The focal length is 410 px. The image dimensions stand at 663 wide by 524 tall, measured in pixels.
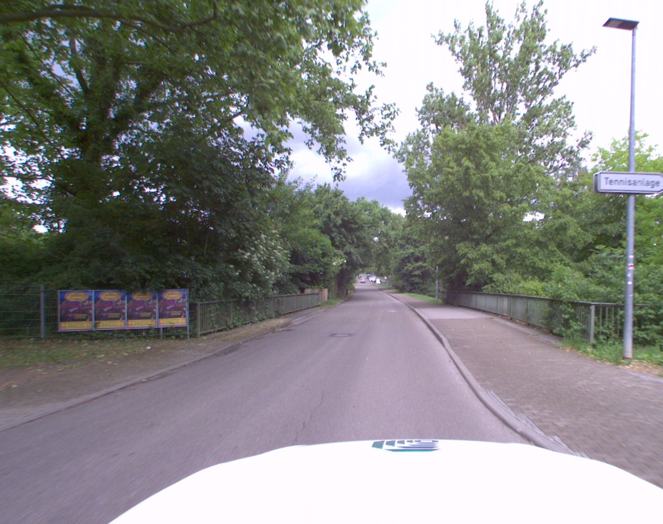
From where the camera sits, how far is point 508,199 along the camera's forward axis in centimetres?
2330

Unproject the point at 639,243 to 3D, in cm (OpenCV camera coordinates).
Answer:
(1216, -78, 1442)

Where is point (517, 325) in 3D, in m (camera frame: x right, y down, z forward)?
(6.12, 2.04, 12.47)

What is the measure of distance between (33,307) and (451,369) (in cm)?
1099

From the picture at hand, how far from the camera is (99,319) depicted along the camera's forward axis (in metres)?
11.6

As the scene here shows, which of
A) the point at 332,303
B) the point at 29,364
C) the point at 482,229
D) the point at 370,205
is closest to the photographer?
the point at 29,364

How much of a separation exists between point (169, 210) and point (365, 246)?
30.6 metres

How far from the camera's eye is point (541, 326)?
11.4 m

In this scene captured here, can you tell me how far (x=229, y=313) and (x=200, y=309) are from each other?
1874 millimetres

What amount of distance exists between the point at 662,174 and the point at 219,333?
39.0ft

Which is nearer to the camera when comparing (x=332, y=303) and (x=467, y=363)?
(x=467, y=363)

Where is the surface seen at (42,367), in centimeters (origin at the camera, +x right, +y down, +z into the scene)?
(-523, 195, 853)

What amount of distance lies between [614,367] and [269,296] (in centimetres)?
1367

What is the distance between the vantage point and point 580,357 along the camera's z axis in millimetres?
7035

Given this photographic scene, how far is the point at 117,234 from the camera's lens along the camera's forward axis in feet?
40.1

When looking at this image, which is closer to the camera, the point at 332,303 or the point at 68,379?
the point at 68,379

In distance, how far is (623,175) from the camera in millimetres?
6635

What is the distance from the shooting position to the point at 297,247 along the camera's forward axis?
26.7 meters

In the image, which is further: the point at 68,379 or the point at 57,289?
the point at 57,289

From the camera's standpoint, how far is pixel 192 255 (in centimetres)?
1306

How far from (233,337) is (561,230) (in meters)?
18.2

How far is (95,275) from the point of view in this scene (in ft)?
37.8

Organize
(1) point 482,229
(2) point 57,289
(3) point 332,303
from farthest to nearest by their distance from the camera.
(3) point 332,303 > (1) point 482,229 > (2) point 57,289
